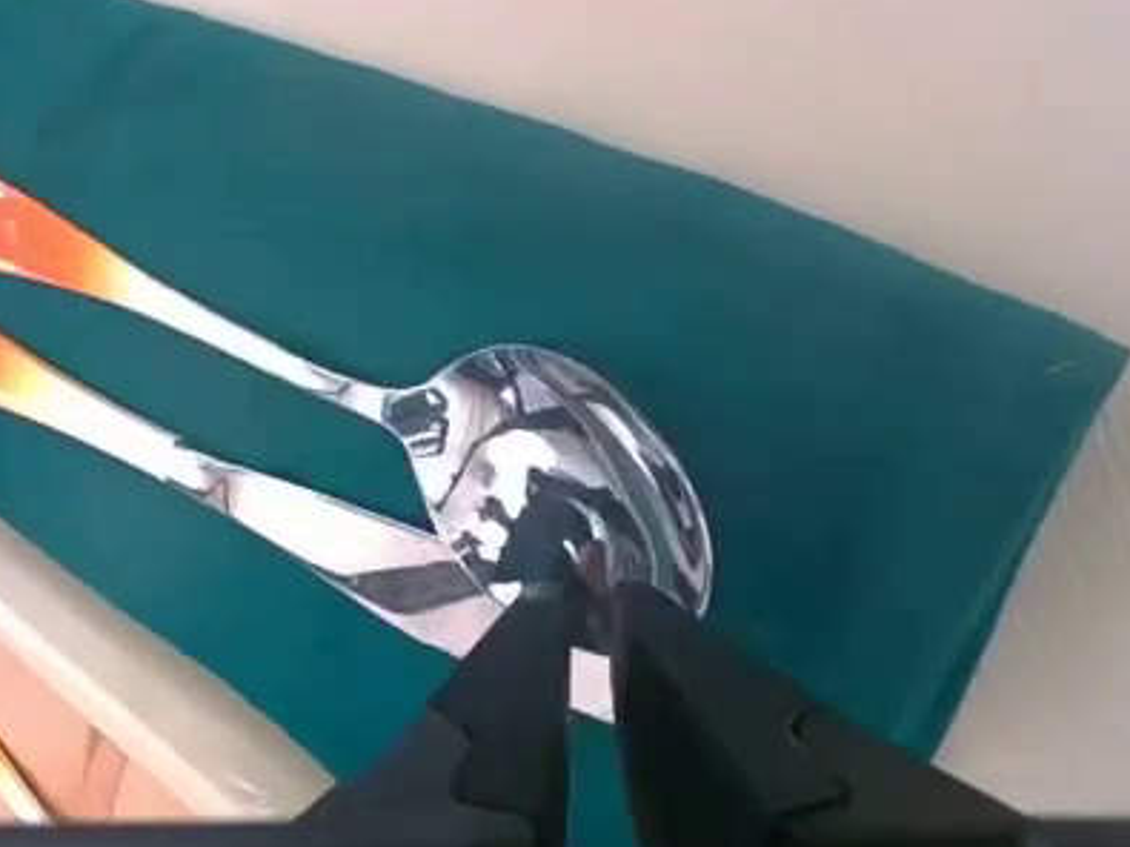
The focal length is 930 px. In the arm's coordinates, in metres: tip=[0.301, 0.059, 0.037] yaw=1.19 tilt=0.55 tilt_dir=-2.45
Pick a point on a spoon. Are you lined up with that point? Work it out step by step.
Spoon: at (553, 485)
Going straight down, the gripper lands at: (658, 585)
Offset right in the image ~ -0.016 m
Offset up in the image ~ 0.014 m
Image right, in the arm's axes = (cos(yaw), sin(yaw)) = (cos(1.19), sin(1.19)) = (0.372, 0.928)
Image up, in the arm's axes = (-sin(yaw), cos(yaw)) = (-0.928, 0.372)
Move = offset right * image right + offset up * image up = -0.016 * (0.372, 0.928) + 0.014 * (-0.928, 0.372) = (-0.019, -0.010) m
Goal = tip + move = (0.301, 0.059) + (-0.019, -0.010) = (0.282, 0.049) m
Length of the move = sqrt((-0.019)**2 + (-0.010)**2) = 0.021 m
Lined up (within 0.02 m)? 0.021 >= 0.02, so no
